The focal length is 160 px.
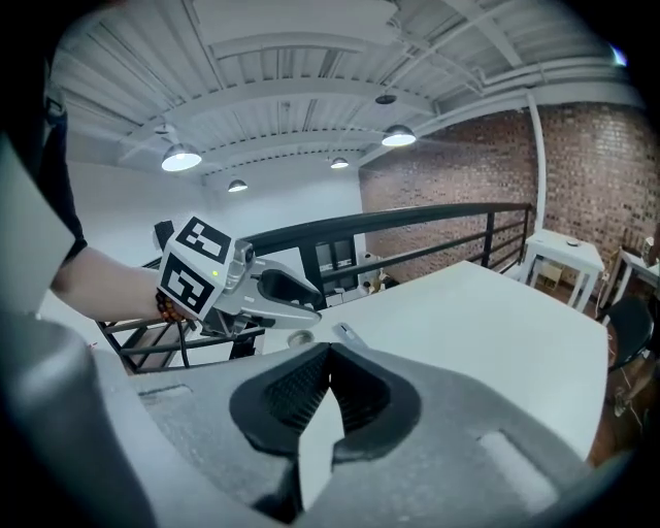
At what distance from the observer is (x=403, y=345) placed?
10.66 inches

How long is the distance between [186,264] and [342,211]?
5334mm

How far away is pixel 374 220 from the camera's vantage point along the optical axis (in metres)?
0.534

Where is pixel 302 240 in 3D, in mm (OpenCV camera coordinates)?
(-95, -83, 495)

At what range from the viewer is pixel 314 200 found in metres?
4.708

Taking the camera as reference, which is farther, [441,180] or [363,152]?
[363,152]

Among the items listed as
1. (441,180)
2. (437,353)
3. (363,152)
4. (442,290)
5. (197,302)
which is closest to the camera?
(197,302)

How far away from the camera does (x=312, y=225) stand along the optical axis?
47.7 centimetres

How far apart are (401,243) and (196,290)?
4535 mm

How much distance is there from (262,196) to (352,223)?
472.4 centimetres

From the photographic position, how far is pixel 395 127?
1.491 m

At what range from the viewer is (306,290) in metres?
0.249

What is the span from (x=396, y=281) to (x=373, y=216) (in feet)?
15.492

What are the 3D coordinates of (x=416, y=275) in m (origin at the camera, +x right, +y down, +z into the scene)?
(2.236, 0.254, 3.858)

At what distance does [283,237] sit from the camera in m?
0.469

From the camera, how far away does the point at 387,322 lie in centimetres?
34.6

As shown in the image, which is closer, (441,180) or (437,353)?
(437,353)

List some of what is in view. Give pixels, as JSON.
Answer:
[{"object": "knife", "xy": [345, 335]}]
